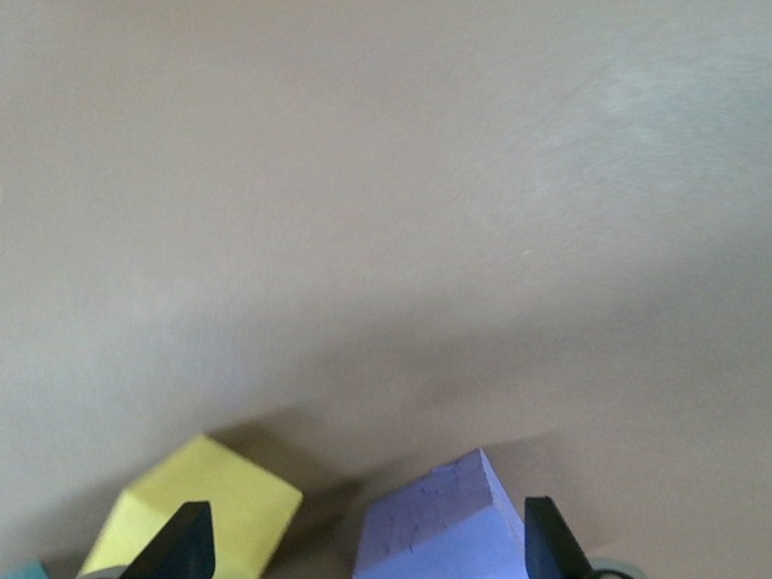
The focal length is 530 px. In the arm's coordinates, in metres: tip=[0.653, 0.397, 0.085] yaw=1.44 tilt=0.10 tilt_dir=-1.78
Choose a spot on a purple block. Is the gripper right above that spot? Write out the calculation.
Purple block: pixel (443, 557)
Going straight down, the gripper lands at: (399, 418)
Error right in the image ≈ 0.022 m
Error up in the image ≈ -0.034 m
Image right, in the arm's axes = (cos(yaw), sin(yaw)) = (cos(1.44), sin(1.44)) = (0.130, 0.991)
Image up, in the arm's axes = (-sin(yaw), cos(yaw)) = (-0.991, 0.130)
Move = error right × image right + error up × image up = 0.022 × (0.130, 0.991) + (-0.034) × (-0.991, 0.130) = (0.037, 0.017) m
Target = tip + move = (0.653, 0.397) + (0.037, 0.017) = (0.690, 0.414) m
Distance to move = √(0.037² + 0.017²) = 0.041 m
Lined up (within 0.02 m)? 0.041 ≥ 0.02, so no
